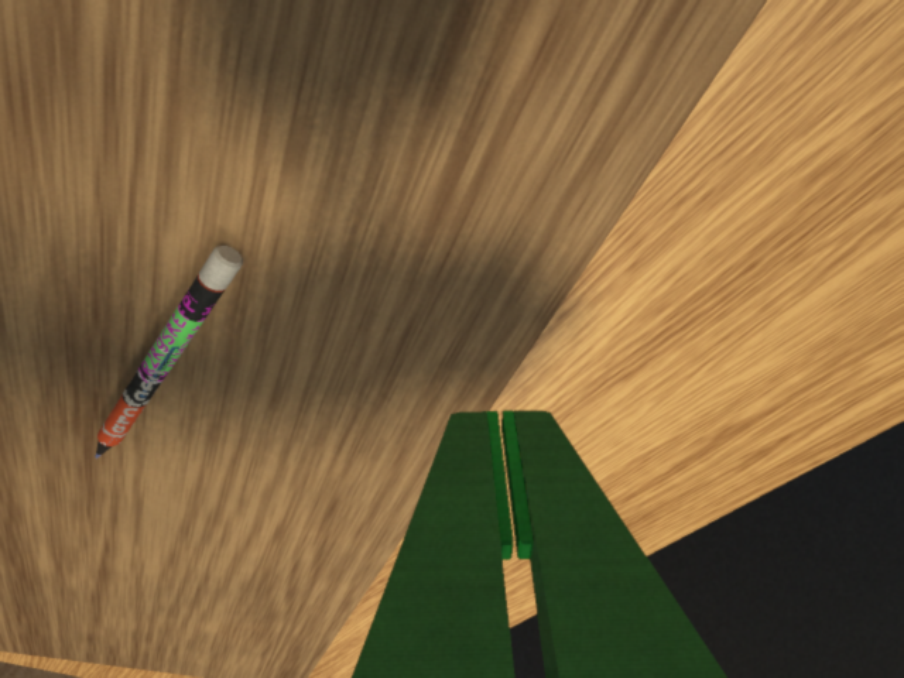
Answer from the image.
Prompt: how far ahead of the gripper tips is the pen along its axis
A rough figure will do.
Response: The pen: 7 cm.

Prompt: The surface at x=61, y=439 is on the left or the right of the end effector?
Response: Should be left.

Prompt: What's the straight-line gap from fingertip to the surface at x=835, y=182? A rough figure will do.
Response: Estimated at 13 cm.

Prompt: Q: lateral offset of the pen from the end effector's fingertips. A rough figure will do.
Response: That's 11 cm to the left.

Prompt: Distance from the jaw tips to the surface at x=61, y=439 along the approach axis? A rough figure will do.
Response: 8 cm more.

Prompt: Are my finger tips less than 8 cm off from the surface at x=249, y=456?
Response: No

